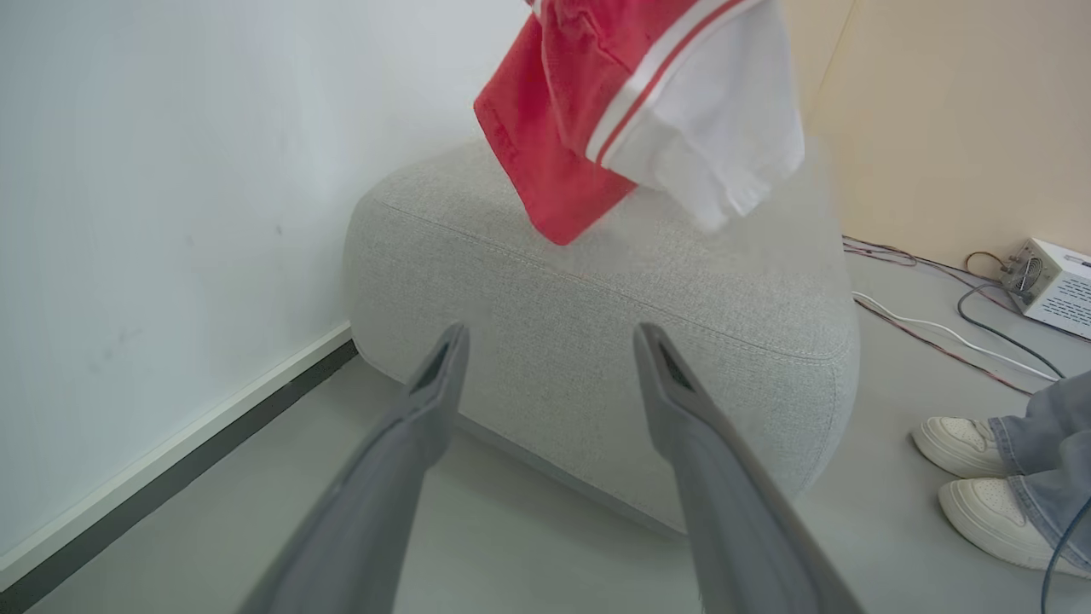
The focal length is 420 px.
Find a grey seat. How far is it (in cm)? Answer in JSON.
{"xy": [740, 288], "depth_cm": 34.9}
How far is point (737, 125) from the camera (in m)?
0.220
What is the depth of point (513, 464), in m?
0.536
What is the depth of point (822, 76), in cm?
106.8
